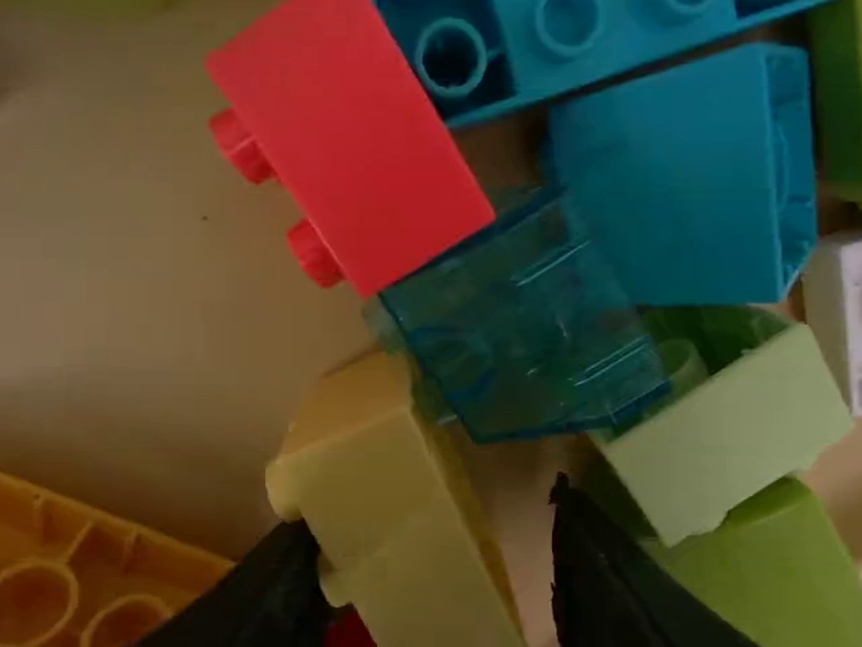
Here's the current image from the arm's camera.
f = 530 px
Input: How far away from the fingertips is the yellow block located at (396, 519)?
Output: About 3 cm
